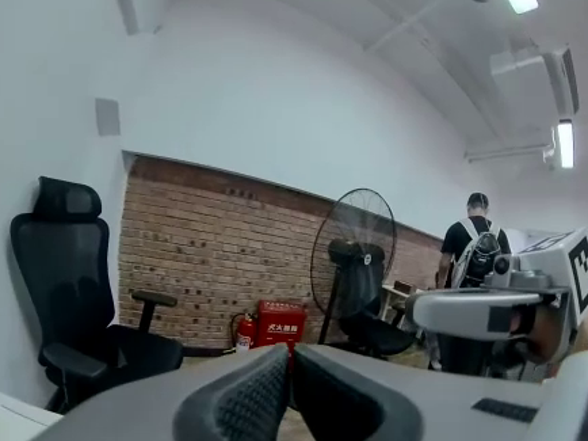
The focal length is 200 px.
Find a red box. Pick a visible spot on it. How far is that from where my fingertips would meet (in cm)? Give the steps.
Where the fingertips would meet: at (299, 343), depth ≈ 11.0 cm
Red box: at (282, 326), depth ≈ 143.3 cm
Ahead = object depth - fingertip depth = 143.3 - 11.0 = 132.3 cm
Right of the fingertips ≈ -3.0 cm
Down from the fingertips ≈ 50.5 cm
Total distance = sqrt(ahead^2 + right^2 + down^2) = sqrt(132.3^2 + (-3.0)^2 + 50.5^2) = 141.6 cm
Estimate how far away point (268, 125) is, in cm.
126.4
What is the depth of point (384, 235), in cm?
124.8
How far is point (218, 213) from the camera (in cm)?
136.3
